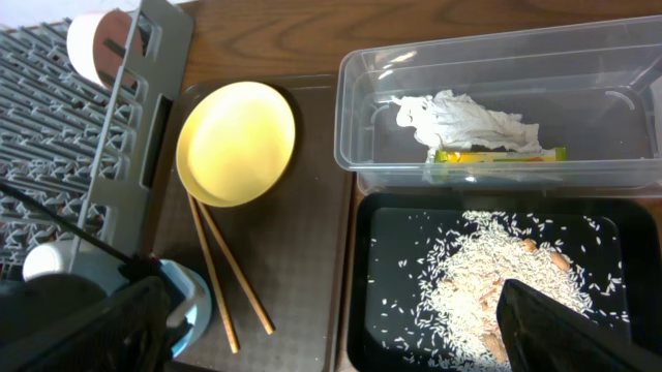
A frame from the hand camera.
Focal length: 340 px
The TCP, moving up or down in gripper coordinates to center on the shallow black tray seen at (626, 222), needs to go 98 millimeters down.
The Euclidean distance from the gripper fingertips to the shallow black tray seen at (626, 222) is 373 millimeters.
